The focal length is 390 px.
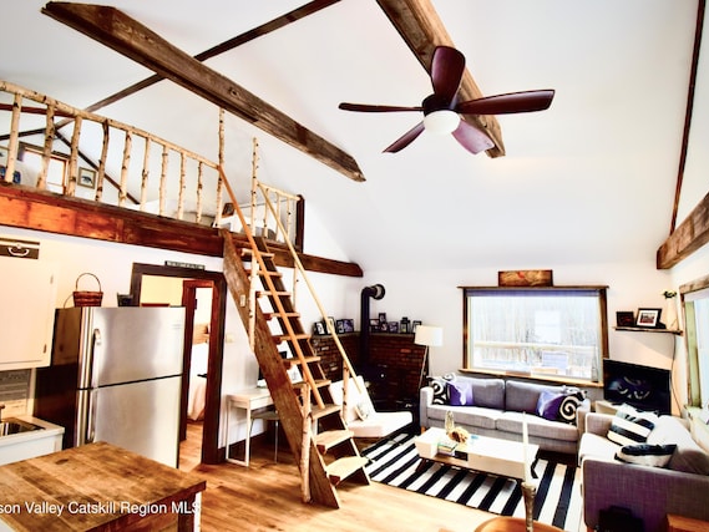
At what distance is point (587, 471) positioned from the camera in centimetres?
289

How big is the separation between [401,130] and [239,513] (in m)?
4.16

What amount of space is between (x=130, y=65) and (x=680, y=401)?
6.96 meters

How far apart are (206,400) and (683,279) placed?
5.48 meters

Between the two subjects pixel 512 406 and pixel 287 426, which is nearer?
pixel 287 426

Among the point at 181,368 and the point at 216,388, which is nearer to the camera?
the point at 181,368

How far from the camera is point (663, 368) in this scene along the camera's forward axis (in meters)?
4.62

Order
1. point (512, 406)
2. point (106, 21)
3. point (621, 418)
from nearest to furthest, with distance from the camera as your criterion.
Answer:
point (106, 21), point (621, 418), point (512, 406)

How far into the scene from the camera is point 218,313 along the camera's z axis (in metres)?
4.66

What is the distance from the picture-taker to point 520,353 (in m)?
5.74

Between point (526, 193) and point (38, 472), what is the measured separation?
4952 mm

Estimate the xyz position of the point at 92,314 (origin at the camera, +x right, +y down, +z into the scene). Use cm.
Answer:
(-200, 37, 302)

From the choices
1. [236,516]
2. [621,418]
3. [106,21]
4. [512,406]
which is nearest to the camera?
[106,21]

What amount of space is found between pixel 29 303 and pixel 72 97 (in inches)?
105

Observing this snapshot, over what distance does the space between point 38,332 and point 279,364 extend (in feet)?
6.04

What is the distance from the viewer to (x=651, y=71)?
3.17 metres

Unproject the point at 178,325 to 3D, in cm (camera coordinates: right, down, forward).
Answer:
(-162, 55, 363)

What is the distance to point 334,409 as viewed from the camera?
3.84m

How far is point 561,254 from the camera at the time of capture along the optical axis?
5.39 meters

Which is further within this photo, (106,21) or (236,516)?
(236,516)

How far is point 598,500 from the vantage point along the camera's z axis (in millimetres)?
2848

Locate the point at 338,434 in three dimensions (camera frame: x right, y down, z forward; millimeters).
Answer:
(-158, 1676, 3851)

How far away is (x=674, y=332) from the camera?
441cm
